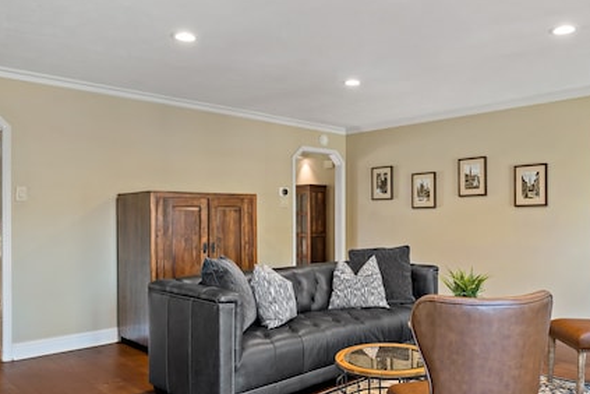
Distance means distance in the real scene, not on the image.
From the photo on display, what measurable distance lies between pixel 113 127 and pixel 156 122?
1.47 ft

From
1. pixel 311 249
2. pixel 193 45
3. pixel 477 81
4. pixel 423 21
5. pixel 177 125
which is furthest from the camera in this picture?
pixel 311 249

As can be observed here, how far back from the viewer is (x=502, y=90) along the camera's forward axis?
4787 mm

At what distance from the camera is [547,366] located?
3.67 m

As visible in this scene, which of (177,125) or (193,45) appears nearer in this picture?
(193,45)

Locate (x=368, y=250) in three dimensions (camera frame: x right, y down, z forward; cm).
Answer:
(69, 50, 455)

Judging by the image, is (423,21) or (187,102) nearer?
(423,21)

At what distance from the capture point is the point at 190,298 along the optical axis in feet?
10.4

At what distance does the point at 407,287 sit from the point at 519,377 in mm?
2589

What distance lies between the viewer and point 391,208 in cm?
658

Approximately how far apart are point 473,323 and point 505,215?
4028mm

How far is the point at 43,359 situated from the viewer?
451cm

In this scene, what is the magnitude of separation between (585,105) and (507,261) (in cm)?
179

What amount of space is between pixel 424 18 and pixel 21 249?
12.6 ft

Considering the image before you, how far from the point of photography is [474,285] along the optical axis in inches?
136

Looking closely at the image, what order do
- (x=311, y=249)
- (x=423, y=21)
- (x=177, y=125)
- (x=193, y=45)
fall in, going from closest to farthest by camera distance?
(x=423, y=21), (x=193, y=45), (x=177, y=125), (x=311, y=249)

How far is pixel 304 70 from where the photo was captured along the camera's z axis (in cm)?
433

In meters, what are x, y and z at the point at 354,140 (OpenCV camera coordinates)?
(0.87, -0.80, 7.14)

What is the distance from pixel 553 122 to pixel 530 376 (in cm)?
392

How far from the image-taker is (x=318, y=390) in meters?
3.40

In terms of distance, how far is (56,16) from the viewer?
3.32 metres

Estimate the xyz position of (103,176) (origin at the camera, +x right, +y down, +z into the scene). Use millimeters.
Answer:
(-1817, -185, 5104)

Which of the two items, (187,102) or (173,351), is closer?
(173,351)
